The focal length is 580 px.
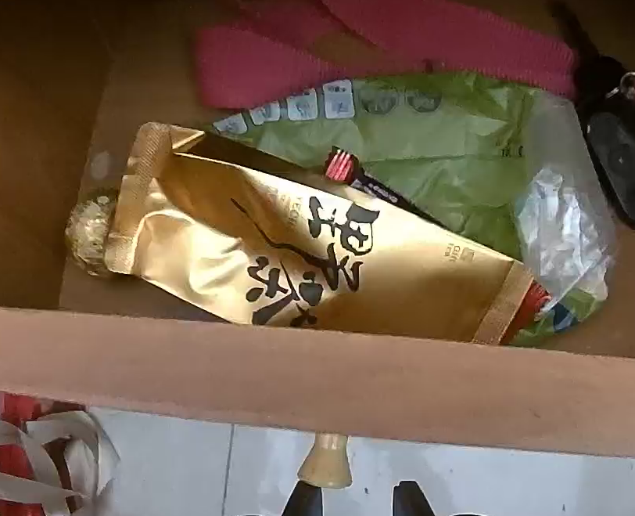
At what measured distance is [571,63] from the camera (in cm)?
23.8

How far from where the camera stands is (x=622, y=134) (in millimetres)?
214

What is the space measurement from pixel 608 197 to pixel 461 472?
332mm

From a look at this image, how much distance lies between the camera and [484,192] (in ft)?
0.699

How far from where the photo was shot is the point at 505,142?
219mm

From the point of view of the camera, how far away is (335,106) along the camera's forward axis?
0.225 metres

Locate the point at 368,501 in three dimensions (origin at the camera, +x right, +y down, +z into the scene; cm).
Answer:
(4.5, 21.7, 47.7)

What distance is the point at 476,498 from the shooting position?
45.9cm

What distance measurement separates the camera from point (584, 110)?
224 mm

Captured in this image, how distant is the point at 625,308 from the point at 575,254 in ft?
0.115

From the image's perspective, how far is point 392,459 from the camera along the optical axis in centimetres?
48.0

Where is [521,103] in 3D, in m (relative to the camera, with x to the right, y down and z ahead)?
(0.084, -0.067, 0.224)

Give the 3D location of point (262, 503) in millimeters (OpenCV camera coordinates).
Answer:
(-57, 242, 529)

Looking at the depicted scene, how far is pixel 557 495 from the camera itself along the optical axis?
0.448m
